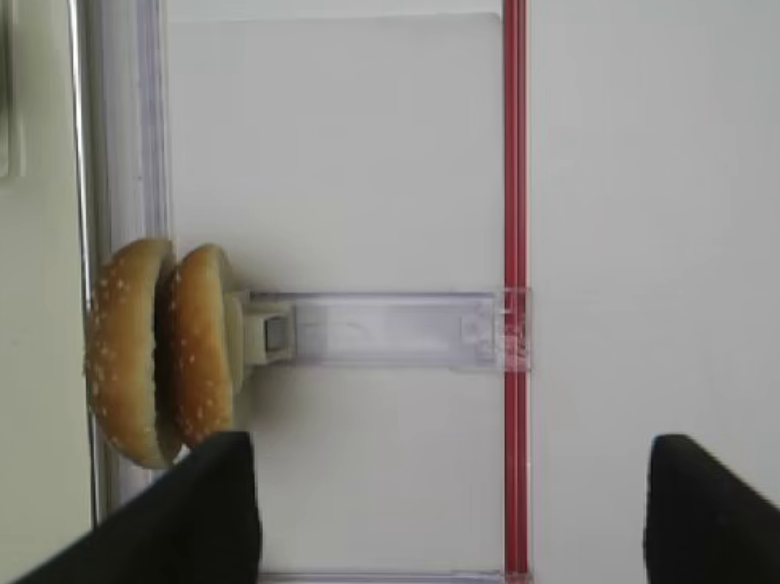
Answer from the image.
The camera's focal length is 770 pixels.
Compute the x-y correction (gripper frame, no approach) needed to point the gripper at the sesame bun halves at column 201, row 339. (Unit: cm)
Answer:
8.8 centimeters to the left, then 4.7 centimeters down
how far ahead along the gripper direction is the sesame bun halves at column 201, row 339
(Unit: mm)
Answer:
150 millimeters
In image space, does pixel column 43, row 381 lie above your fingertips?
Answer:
yes
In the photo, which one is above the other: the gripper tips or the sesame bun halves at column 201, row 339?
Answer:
the sesame bun halves at column 201, row 339
